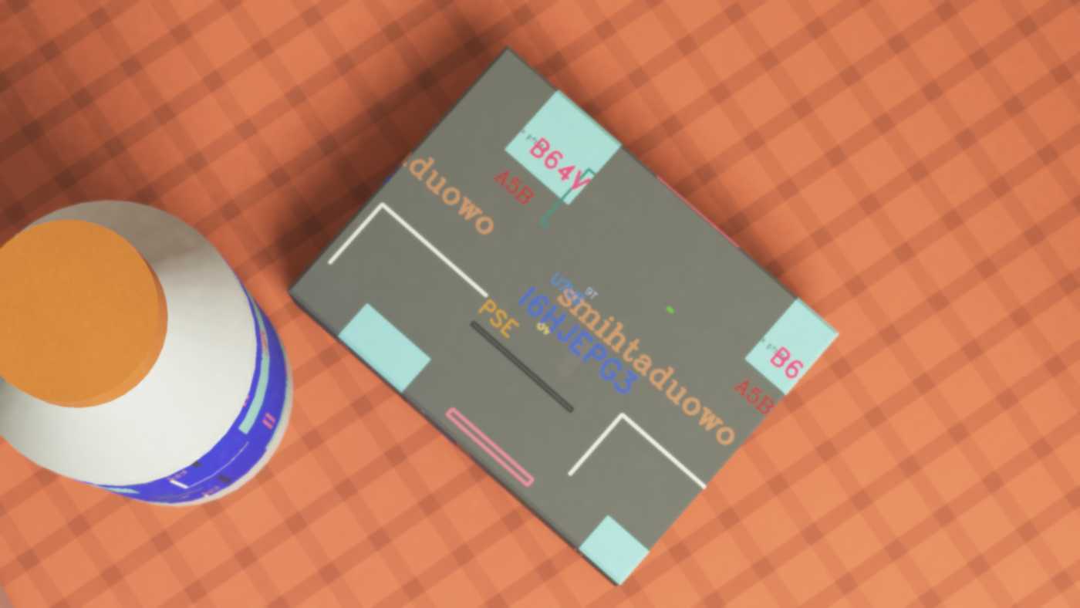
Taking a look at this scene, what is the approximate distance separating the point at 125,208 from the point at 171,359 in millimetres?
36

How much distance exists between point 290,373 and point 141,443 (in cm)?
11.6

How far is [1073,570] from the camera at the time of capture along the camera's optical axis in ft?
1.938

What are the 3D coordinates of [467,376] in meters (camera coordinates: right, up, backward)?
(-0.015, -0.015, -0.566)

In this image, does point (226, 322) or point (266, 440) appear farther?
point (266, 440)

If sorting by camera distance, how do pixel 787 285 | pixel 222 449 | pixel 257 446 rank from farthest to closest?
pixel 787 285
pixel 257 446
pixel 222 449

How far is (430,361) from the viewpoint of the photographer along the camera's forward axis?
566 millimetres

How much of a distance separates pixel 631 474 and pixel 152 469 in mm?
120

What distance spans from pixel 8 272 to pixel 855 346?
22.0 centimetres

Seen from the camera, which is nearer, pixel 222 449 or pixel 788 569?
pixel 222 449

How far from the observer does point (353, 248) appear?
22.38 inches

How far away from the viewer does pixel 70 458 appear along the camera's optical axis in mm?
478

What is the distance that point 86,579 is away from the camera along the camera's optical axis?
587mm

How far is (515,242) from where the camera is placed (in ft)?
1.868

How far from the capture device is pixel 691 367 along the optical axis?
567 millimetres

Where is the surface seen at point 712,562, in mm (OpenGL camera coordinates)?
(38, -56, -590)

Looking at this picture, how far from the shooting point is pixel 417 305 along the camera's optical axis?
0.567 metres

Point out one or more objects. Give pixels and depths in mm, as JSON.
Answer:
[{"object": "box", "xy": [561, 315], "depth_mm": 568}]
